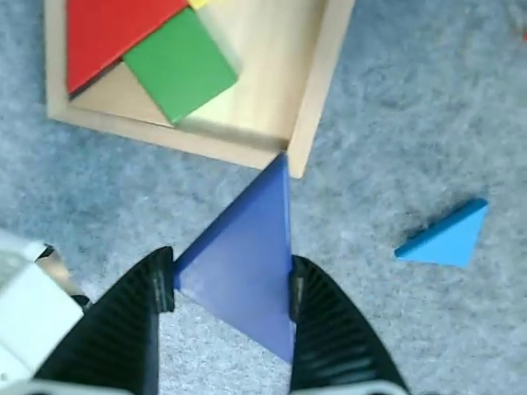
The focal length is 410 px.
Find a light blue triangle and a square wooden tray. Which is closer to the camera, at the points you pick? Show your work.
Light blue triangle: at (449, 235), depth: about 19.8 cm
Square wooden tray: at (324, 77), depth: about 17.1 cm
Comparison: 17.1 < 19.8
Closer to the camera: square wooden tray
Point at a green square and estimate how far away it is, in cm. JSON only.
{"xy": [179, 63], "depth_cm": 17.4}
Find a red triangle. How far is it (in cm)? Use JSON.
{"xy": [114, 14], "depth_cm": 16.6}
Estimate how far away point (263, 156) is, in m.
0.190
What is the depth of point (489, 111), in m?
0.180
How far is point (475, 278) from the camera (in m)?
0.220
